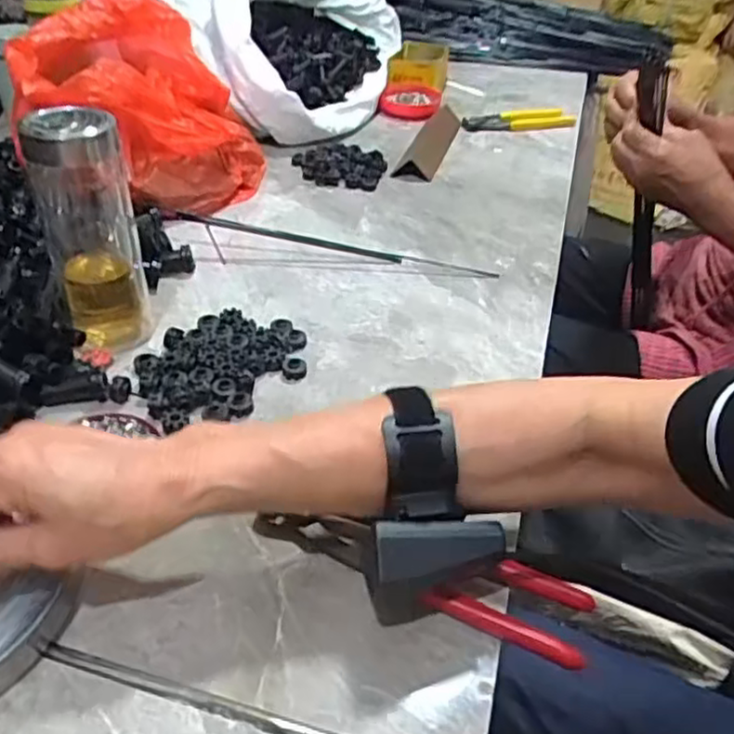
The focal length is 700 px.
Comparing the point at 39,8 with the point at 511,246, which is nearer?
the point at 511,246

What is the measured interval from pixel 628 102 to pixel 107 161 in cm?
56.4

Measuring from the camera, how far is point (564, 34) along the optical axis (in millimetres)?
1195

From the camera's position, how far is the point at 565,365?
2.676 ft

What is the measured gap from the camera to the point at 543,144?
0.898m

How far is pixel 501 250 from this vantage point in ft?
2.264

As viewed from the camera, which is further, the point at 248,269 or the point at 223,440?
the point at 248,269

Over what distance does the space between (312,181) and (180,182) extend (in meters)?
0.159

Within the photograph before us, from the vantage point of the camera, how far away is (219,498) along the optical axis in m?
0.335

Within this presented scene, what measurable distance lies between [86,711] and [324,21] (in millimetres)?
1009

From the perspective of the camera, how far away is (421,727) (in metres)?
0.335

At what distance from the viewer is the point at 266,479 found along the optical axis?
33.9cm

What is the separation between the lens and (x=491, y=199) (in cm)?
79.9

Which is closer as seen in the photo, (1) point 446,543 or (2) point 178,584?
(1) point 446,543

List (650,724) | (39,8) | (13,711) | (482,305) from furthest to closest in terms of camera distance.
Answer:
(39,8) > (482,305) > (650,724) > (13,711)

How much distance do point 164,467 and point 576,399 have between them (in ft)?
0.677

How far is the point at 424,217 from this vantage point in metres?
0.742

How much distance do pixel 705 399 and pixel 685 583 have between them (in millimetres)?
374

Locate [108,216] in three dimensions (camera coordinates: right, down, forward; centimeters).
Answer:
(-19.6, -11.4, 52.7)

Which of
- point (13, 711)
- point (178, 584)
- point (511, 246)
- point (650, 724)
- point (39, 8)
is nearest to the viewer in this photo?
point (13, 711)

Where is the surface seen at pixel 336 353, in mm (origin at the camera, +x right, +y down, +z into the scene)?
(-24, -11, 559)

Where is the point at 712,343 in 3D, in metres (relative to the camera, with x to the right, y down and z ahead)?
(0.406, -0.028, 0.818)

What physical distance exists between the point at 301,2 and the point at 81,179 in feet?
2.252
